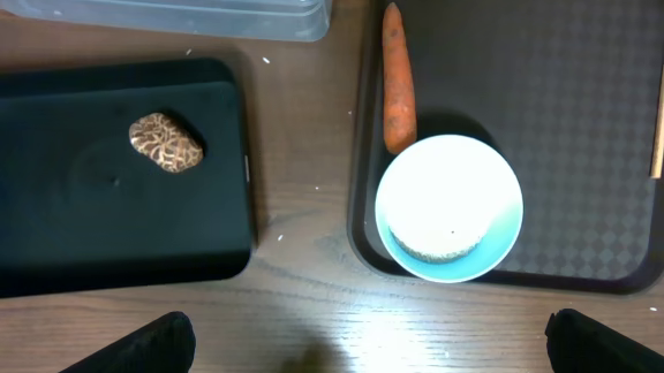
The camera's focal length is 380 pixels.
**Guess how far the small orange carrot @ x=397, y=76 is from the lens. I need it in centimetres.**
32.5 cm

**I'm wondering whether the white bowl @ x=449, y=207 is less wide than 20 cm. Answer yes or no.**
Yes

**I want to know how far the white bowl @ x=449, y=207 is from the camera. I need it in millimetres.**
336 mm

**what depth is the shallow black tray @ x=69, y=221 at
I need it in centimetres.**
34.8 cm

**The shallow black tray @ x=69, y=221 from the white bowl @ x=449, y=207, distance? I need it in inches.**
13.9 in

